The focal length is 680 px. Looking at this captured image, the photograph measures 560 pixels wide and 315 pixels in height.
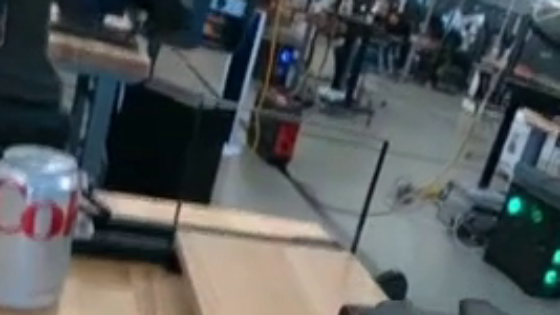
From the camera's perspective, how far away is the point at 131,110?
261.0cm

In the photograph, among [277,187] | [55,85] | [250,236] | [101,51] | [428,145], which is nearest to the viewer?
[55,85]

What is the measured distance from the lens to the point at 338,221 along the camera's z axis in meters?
3.503

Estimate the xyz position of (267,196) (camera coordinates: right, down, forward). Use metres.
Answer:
(-0.056, 0.205, 3.578)

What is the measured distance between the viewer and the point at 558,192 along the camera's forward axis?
3.467 meters

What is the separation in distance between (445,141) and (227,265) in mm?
4410

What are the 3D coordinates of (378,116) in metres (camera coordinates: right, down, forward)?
(0.747, -0.301, 5.125)

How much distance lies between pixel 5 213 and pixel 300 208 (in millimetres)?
3004

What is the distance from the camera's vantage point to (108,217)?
74.3 cm

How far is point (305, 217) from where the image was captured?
3415mm

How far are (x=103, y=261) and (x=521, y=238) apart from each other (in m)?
3.143

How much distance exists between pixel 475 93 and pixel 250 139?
1.828m

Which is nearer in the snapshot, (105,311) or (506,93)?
(105,311)

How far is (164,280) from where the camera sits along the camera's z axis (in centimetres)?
68.5

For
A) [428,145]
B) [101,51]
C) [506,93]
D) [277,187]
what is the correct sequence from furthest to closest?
[428,145] > [506,93] > [277,187] > [101,51]

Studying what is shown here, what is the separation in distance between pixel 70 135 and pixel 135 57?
1322 mm

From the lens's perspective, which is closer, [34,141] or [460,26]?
[34,141]

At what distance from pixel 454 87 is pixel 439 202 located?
116.6cm

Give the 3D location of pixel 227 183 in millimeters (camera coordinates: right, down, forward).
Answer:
(-261, 141, 3610)

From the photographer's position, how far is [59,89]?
2.097 ft

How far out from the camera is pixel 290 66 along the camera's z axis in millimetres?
5030

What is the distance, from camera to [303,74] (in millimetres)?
4969

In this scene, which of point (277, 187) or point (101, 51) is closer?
point (101, 51)
